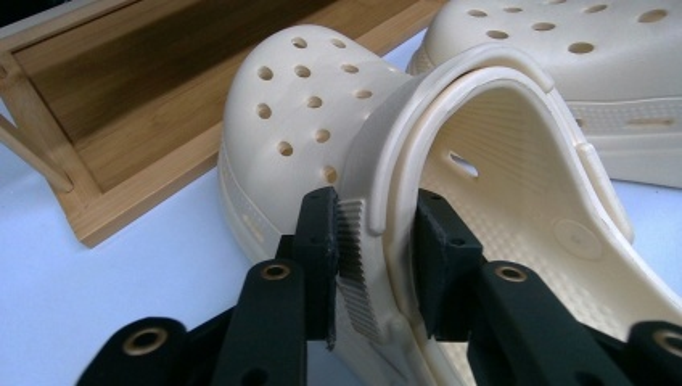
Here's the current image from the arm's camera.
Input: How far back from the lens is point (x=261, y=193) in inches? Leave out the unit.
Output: 5.5
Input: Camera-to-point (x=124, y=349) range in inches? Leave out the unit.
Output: 2.1
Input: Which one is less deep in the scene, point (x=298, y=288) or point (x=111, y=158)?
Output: point (x=298, y=288)
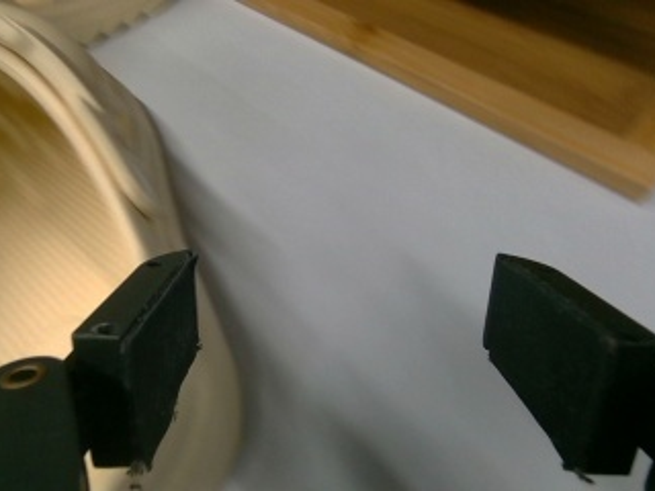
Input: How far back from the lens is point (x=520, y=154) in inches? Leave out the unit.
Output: 8.3
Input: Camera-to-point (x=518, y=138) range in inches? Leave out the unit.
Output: 8.4
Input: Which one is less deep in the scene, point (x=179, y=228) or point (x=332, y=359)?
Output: point (x=332, y=359)
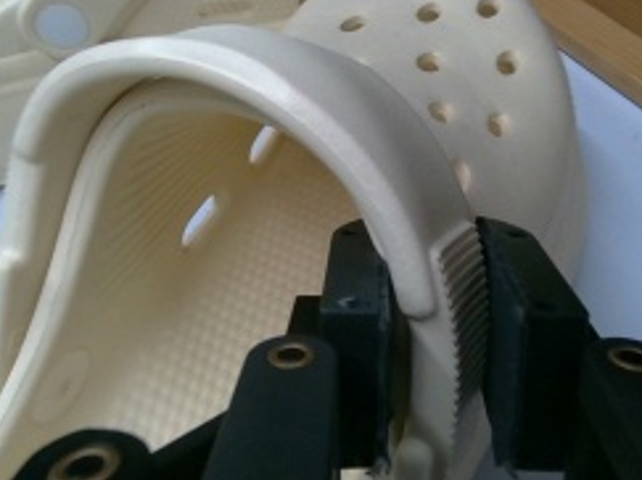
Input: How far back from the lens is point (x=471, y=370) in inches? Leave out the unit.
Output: 3.3
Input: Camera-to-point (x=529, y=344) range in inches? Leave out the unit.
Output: 2.8
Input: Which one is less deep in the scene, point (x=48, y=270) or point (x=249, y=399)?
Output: point (x=249, y=399)
